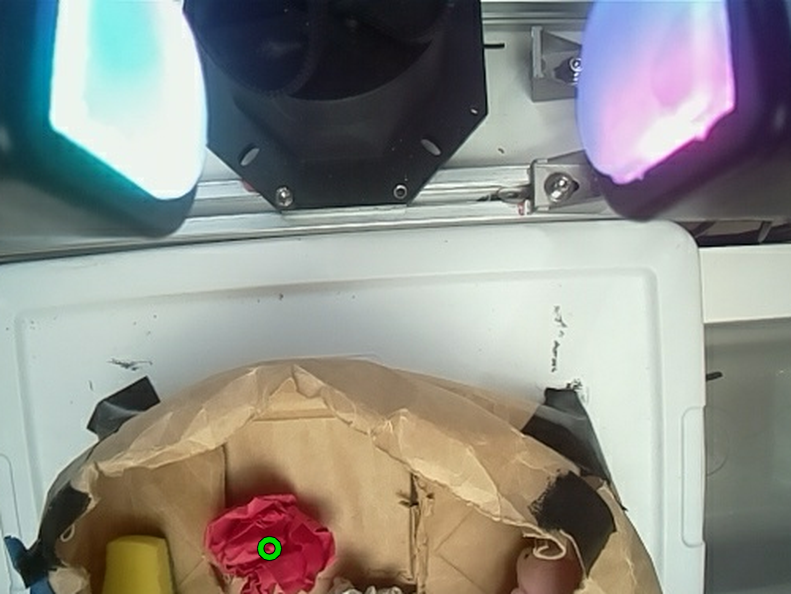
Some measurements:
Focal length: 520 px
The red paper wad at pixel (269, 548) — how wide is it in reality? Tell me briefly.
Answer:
Around 4.5 centimeters across.
